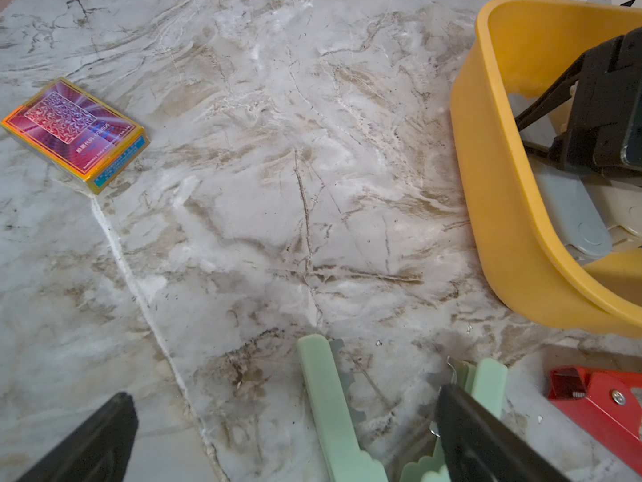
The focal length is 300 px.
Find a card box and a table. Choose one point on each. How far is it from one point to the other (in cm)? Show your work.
Card box: pixel (74, 131), depth ≈ 22.5 cm
Table: pixel (274, 189), depth ≈ 23.7 cm
Gap across the image ≈ 15.5 cm
Depth gap = 23.7 − 22.5 = 1.2 cm
Straight-line distance = √(gap across the image² + depth gap²) = √(15.5² + 1.2²) = 15.5 cm
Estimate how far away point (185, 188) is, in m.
0.23
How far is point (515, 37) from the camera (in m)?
0.26
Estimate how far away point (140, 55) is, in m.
0.29
